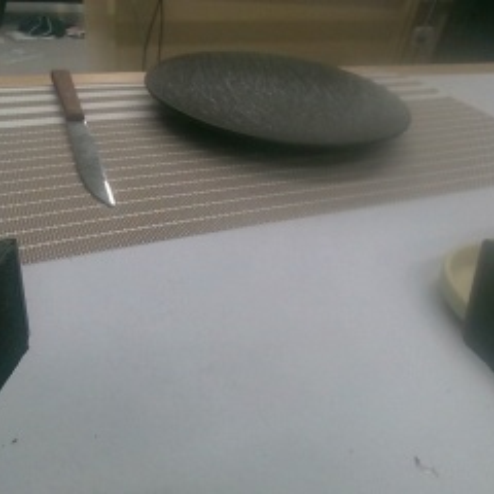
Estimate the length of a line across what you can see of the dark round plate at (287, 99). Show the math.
True span ≈ 20.1 cm
Opposite edges: (147, 77), (409, 120)
Span in pixels = √((409 - 147)² + (120 - 77)²) = 266 px
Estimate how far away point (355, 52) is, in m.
1.787
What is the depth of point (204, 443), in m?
0.143
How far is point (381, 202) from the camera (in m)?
0.274
